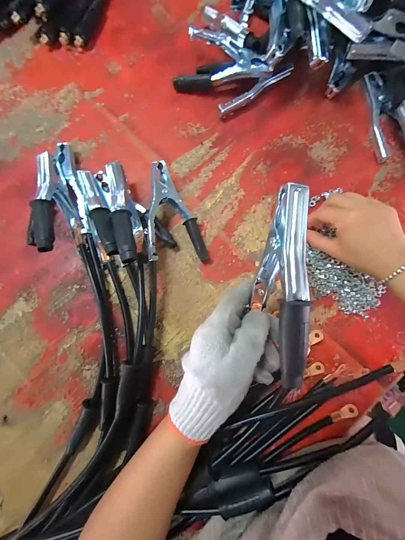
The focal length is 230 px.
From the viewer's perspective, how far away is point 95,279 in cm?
31.8

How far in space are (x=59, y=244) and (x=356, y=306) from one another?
0.431m

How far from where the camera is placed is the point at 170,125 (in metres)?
0.367

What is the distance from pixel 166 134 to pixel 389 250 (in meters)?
0.341

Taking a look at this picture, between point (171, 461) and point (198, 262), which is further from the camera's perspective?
point (198, 262)

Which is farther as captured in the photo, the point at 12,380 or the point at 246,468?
the point at 12,380

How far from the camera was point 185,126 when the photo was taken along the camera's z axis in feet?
1.200

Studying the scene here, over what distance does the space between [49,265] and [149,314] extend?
16.6cm

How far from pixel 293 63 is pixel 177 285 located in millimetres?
392

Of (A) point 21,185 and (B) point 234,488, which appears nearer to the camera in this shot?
(B) point 234,488

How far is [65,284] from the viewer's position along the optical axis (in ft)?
1.086

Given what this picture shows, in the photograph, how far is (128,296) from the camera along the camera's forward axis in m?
0.330

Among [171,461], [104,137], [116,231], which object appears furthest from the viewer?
[104,137]

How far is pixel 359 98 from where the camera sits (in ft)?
1.219

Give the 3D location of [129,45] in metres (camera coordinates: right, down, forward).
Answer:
(-0.121, -0.369, 0.384)

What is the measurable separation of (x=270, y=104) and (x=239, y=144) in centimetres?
8.5

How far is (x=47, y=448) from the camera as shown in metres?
0.299

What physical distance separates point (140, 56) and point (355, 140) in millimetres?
374

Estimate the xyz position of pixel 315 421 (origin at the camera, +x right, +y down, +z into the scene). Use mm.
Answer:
(148, 197, 305)

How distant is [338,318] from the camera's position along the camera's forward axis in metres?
0.327

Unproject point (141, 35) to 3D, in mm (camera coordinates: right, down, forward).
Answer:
(-101, -390, 389)

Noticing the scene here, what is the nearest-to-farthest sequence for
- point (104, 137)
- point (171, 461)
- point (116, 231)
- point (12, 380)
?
point (171, 461), point (116, 231), point (12, 380), point (104, 137)

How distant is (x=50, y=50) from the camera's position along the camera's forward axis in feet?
1.247
